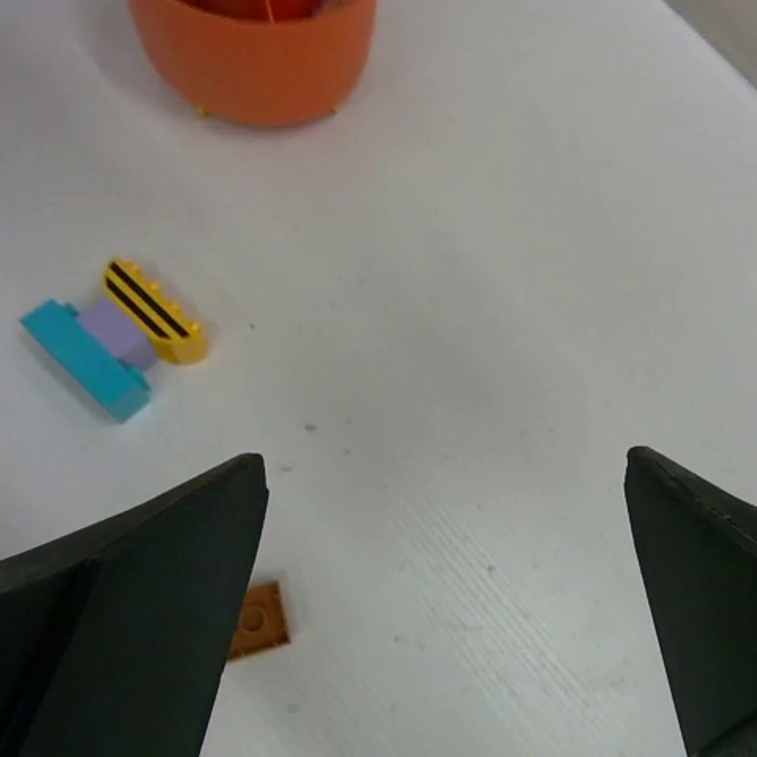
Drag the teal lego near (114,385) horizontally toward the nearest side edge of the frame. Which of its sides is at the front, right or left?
left
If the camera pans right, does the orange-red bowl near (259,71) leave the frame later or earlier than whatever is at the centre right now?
earlier
